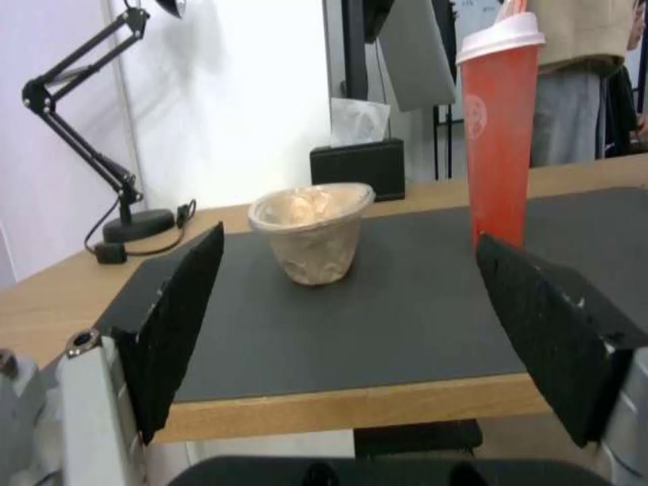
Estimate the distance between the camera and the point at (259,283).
Roughly 408 mm from the viewpoint.
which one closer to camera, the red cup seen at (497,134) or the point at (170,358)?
The point at (170,358) sits closer.
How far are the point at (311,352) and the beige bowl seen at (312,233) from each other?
roughly 84 mm
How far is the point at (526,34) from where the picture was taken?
It's roughly 321 mm from the lens.
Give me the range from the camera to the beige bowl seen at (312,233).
312 mm, roughly.
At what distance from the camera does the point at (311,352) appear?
That's 279 mm.
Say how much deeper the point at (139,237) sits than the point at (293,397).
440 mm behind.
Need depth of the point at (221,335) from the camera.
Approximately 319 mm.
